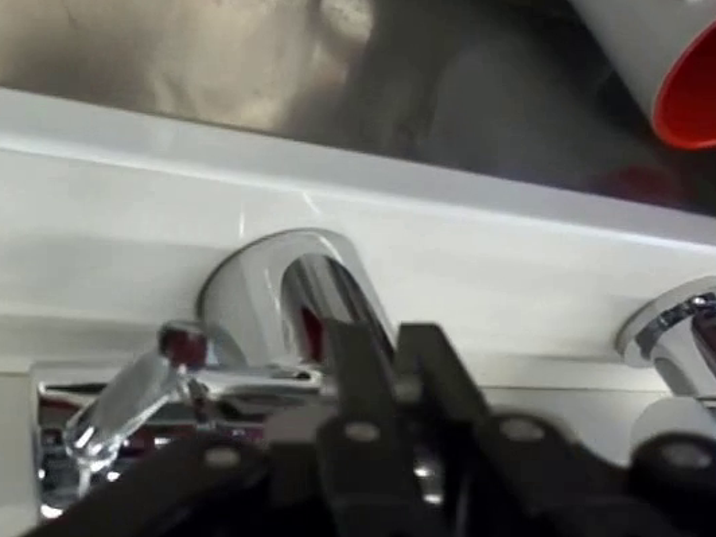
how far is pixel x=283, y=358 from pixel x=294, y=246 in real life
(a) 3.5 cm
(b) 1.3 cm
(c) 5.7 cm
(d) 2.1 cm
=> a
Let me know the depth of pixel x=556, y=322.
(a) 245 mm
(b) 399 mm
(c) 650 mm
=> b
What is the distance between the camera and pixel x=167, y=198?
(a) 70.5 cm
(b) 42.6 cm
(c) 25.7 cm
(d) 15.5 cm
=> c
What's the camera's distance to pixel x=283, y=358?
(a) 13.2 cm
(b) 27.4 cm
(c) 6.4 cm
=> b
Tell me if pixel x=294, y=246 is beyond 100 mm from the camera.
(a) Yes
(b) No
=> a
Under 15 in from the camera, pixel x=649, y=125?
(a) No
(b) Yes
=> a
